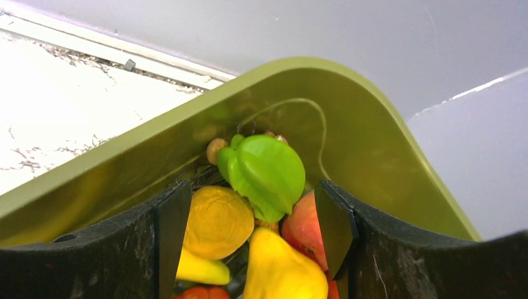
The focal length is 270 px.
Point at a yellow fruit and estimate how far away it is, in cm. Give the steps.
Pixel: (220, 222)
Endpoints: (213, 258), (227, 188)
Span in the image = sqrt((227 - 213)^2 + (258 - 188)^2) = 71 px
True span ≈ 5.5 cm
Depth = focal length * true span / span in the image = 270 * 5.5 / 71 = 20.9 cm
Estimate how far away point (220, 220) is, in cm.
20.1
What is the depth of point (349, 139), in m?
0.227
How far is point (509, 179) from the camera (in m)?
0.265
